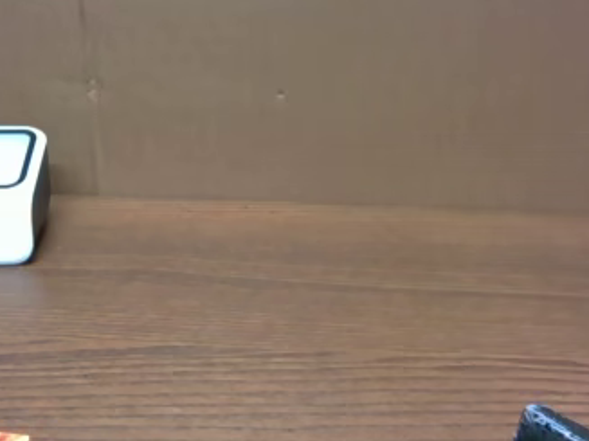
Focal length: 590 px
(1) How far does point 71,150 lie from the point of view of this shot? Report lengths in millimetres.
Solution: 606
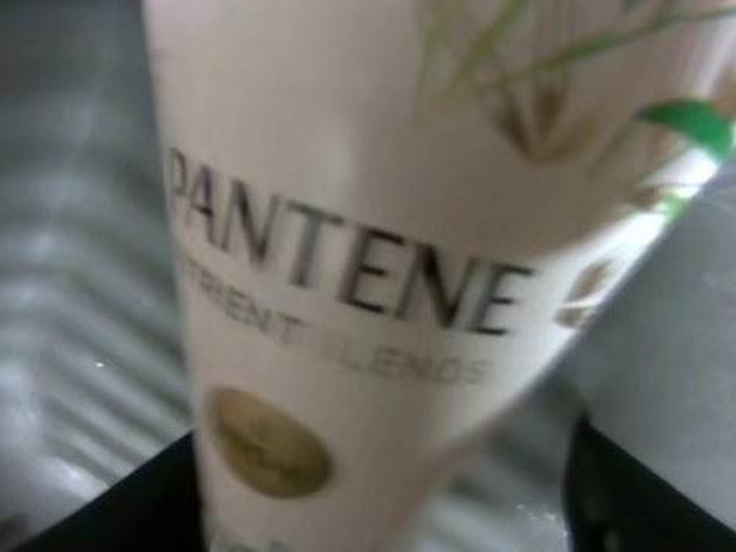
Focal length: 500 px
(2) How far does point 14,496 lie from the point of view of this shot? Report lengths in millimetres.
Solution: 135
